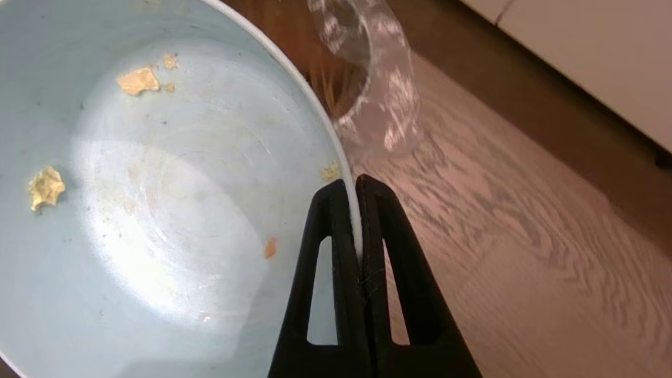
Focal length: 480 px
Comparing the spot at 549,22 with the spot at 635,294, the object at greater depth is the spot at 635,294.
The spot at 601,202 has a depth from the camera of 30.7 in.
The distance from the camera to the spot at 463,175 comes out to 30.3 in.
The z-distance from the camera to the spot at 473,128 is 31.2 in.
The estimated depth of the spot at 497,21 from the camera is 27.8 in.
